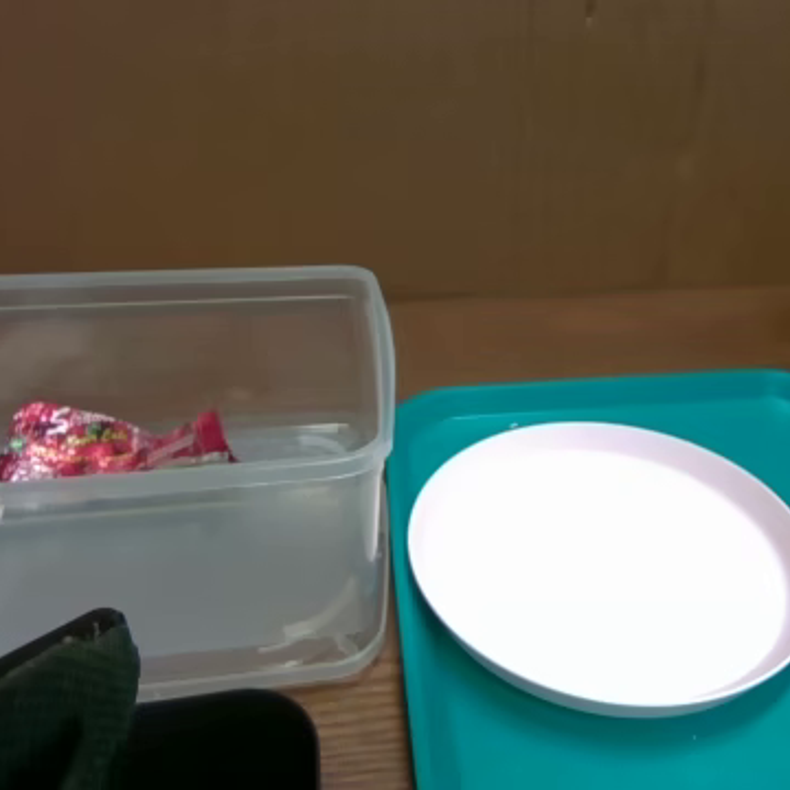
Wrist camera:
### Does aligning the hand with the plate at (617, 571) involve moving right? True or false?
True.

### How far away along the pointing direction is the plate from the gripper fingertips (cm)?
19.3 cm.

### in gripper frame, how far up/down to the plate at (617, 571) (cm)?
Down: 14.8 cm.

